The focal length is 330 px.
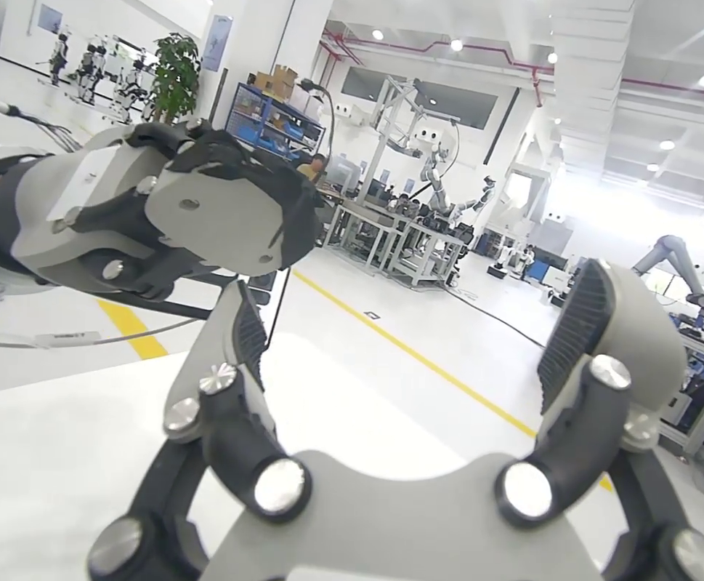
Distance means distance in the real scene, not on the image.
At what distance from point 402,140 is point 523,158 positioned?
342.3cm

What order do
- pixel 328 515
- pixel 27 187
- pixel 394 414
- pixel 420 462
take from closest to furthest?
pixel 328 515 < pixel 27 187 < pixel 420 462 < pixel 394 414

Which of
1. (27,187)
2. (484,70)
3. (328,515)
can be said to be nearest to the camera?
(328,515)

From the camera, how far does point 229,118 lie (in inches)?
180.29

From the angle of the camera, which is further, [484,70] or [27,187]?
[484,70]

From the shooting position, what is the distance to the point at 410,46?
6.285 metres

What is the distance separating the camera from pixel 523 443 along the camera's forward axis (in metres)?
1.877

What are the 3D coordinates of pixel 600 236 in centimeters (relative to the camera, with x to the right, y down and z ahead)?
(490.2, -105.0, 554.4)

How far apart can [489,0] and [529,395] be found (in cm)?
542.8

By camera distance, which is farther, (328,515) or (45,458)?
(45,458)

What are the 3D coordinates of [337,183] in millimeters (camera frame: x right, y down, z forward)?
(-158, -1455, 4331)

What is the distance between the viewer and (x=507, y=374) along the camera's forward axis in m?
2.716

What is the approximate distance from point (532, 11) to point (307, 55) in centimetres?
324.0

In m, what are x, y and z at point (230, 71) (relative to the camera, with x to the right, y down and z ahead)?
(-1.553, -2.898, 4.322)

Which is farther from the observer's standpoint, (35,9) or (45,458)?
(35,9)

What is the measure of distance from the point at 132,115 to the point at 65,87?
1.163m

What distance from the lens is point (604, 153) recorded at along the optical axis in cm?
533.9

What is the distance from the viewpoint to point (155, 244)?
0.141 metres

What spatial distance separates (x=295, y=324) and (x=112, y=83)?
6781 mm

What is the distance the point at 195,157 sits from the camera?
0.110 meters

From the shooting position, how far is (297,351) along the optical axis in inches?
27.58

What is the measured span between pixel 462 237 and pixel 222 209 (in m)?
4.541

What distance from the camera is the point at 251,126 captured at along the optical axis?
4.614 metres
